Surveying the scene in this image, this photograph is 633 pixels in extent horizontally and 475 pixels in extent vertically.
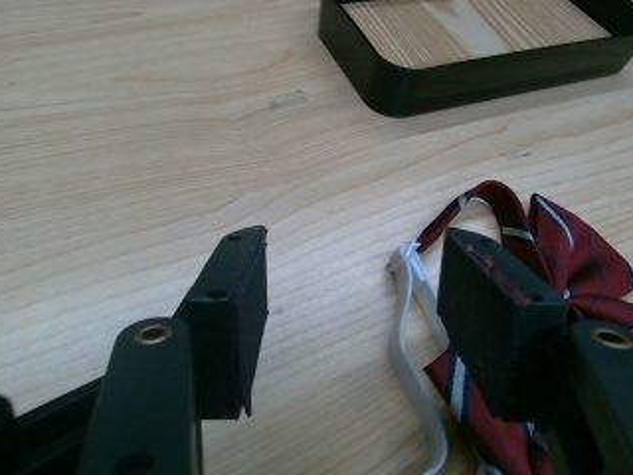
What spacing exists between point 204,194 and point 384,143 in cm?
9.5

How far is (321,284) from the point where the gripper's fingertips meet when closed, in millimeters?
60

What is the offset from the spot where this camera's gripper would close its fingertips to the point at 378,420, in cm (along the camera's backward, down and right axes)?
(-3.3, 5.5, 1.3)

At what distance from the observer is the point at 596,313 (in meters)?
0.168

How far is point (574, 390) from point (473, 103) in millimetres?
215

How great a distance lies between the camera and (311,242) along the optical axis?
0.597 ft

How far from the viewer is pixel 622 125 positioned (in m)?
0.255

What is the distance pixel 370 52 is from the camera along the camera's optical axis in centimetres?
21.5

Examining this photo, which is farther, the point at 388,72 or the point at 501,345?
the point at 388,72

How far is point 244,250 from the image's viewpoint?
3.61 inches

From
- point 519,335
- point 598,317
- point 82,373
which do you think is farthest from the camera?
point 598,317

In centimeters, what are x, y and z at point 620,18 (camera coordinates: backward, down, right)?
(-28.6, -14.6, 20.3)

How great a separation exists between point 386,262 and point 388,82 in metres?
0.095

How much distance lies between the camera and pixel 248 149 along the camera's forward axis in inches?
8.10

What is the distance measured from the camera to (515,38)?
277mm

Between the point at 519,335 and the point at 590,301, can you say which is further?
the point at 590,301

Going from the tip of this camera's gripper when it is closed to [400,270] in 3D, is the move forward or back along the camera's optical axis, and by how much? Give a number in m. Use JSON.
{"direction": "forward", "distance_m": 0.058}

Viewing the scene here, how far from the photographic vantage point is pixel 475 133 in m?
0.234

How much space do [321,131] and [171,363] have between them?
0.174m

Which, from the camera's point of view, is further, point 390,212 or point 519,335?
point 390,212

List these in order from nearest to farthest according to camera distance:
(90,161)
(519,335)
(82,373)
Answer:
(519,335) < (82,373) < (90,161)

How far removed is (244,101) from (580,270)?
0.178 meters

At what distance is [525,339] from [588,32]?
311mm

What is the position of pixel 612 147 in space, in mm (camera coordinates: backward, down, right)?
(-242, -51, 167)

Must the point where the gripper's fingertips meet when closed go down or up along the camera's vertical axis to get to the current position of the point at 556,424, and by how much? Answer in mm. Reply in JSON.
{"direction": "down", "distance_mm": 23}

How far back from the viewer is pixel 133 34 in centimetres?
24.3

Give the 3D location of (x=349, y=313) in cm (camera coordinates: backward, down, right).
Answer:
(-16.6, 2.9, 1.3)
